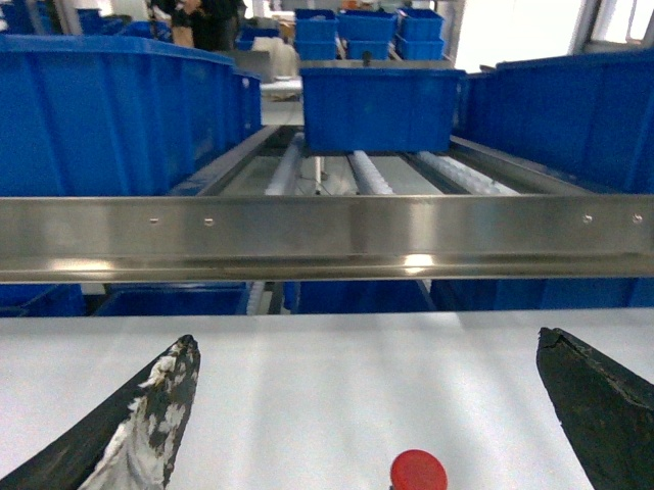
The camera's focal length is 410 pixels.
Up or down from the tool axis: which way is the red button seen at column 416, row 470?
down
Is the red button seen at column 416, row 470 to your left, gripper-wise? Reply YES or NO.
NO
